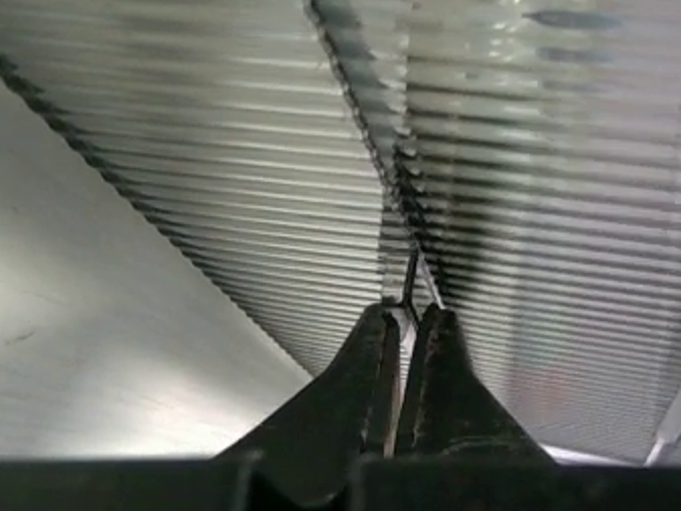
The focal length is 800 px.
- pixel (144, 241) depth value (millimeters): 148
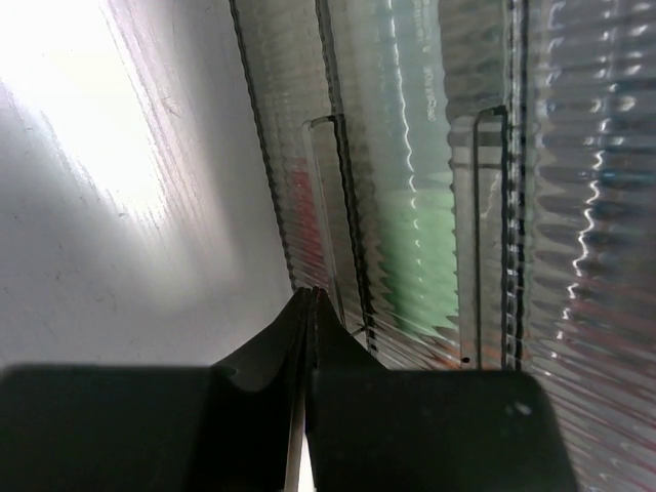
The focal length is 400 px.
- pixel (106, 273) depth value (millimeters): 136
